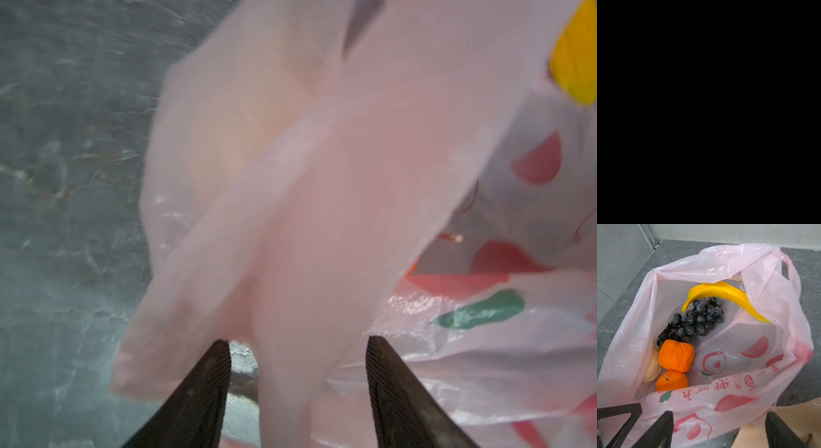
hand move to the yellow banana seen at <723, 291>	right: 0.9cm, up: 5.6cm, forward: 19.2cm
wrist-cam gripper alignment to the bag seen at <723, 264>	right: 0.8cm, up: 9.5cm
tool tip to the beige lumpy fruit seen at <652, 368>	19.2cm
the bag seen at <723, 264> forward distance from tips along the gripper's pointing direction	15.6cm
